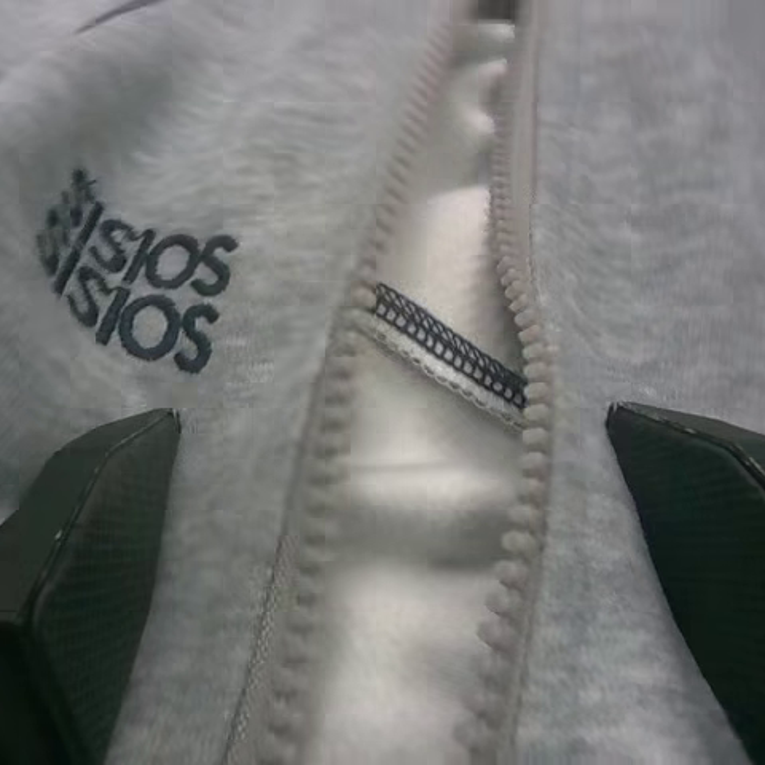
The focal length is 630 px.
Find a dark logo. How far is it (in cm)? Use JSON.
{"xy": [136, 286], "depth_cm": 10.9}
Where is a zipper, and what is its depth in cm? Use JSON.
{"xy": [266, 733], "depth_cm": 7.7}
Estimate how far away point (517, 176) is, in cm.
12.3
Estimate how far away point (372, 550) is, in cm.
9.2
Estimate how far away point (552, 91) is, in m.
0.134
